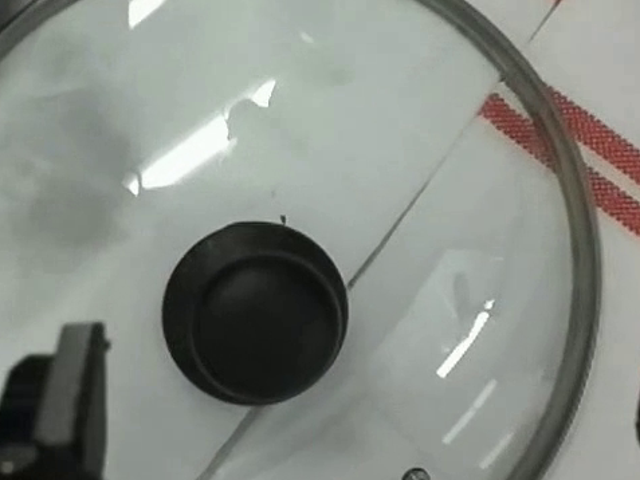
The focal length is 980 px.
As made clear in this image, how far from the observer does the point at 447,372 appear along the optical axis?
0.370 metres

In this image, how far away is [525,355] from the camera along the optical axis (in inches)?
14.76

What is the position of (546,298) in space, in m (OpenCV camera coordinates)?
(0.081, 0.021, 0.374)

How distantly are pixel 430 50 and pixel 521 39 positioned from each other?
3.3 centimetres

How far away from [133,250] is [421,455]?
0.131 m

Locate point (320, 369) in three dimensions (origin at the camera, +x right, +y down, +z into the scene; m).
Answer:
(-0.001, 0.042, 0.325)

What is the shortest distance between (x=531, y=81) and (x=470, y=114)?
24 mm

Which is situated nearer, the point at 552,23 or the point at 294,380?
the point at 294,380

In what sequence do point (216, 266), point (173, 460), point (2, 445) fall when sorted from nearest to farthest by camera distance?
point (2, 445), point (216, 266), point (173, 460)

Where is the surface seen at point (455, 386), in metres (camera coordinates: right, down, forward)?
(0.049, 0.054, 0.371)

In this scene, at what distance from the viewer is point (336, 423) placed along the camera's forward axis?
14.38 inches

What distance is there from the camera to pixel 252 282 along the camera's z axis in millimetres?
320

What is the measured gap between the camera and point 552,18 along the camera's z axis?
36.6 cm

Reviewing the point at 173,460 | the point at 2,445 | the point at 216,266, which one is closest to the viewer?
the point at 2,445

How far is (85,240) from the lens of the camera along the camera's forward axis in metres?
0.345

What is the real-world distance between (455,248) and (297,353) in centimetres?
7.9

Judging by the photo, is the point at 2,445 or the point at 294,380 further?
the point at 294,380

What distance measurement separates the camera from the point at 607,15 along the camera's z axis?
0.369 metres

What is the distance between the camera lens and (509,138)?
0.367 meters

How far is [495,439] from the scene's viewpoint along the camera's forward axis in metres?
0.376

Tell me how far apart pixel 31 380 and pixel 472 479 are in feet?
0.888
